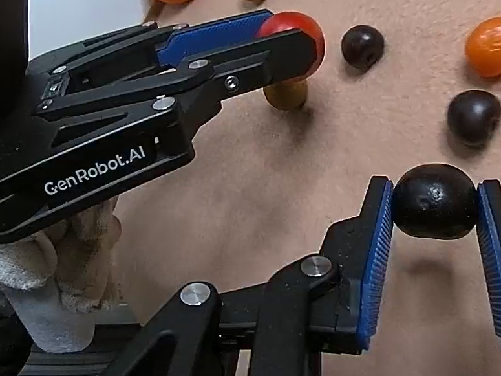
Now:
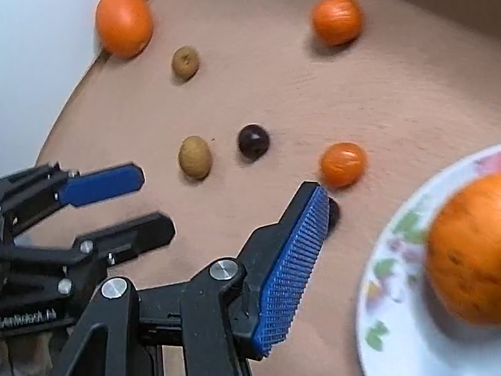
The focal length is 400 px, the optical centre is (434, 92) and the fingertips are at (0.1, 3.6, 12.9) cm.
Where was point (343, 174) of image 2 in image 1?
[500, 57]
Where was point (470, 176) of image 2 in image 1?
out of view
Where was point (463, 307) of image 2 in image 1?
out of view
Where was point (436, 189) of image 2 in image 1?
out of view
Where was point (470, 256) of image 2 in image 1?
out of view
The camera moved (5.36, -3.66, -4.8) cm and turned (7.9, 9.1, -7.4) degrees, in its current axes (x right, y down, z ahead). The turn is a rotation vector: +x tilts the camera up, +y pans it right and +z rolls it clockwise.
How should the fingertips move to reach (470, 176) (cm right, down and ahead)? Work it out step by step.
In image 1: out of view, so can't triangulate
Estimated depth ≈ 19.5 cm
Right of the camera = (x - centre x) · depth / focal length = (470 - 434) · 19.5 / 400 = 1.8 cm
Down from the camera = (y - centre y) · depth / focal length = (176 - 92) · 19.5 / 400 = 4.1 cm
Offset = (right, down, depth) - fingertips = (1.8, 4.1, 19.5) - (0.1, 3.6, 12.9) = (1.7, 0.5, 6.6) cm
Between the fingers? no
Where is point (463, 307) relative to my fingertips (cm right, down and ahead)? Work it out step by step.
In image 1: out of view, so can't triangulate
Estimated depth ≈ 14.6 cm
Right of the camera ≈ 1.2 cm
Down from the camera ≈ 8.8 cm
Offset = (right, down, depth) - fingertips = (1.2, 8.8, 14.6) - (0.1, 3.6, 12.9) = (1.1, 5.2, 1.7) cm
Between the fingers? no
